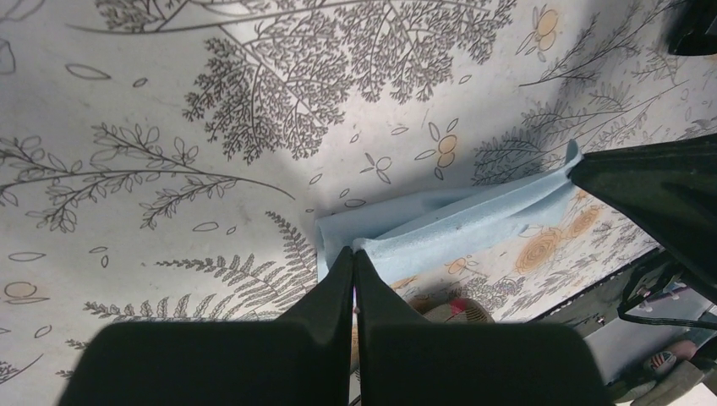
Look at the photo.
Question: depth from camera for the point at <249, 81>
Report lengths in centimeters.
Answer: 10.9 cm

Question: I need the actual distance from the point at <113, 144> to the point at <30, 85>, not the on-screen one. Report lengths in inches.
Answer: 0.8 in

